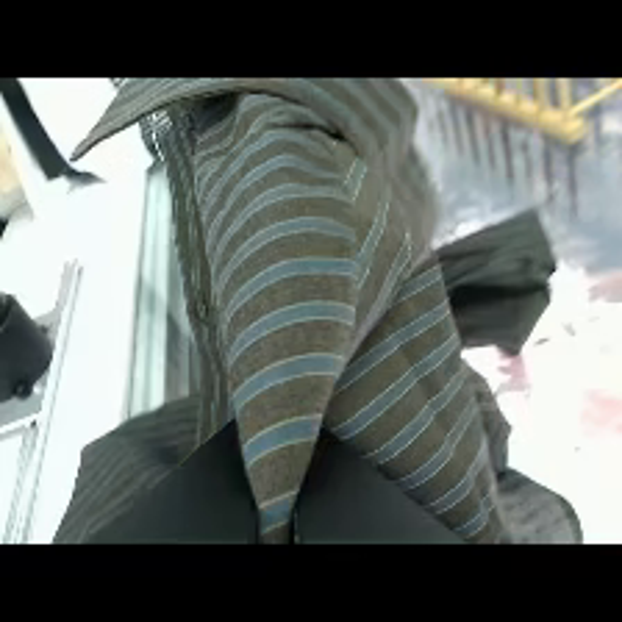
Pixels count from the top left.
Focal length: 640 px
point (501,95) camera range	83.9cm
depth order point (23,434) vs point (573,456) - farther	point (23,434)
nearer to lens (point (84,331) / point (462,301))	point (462,301)
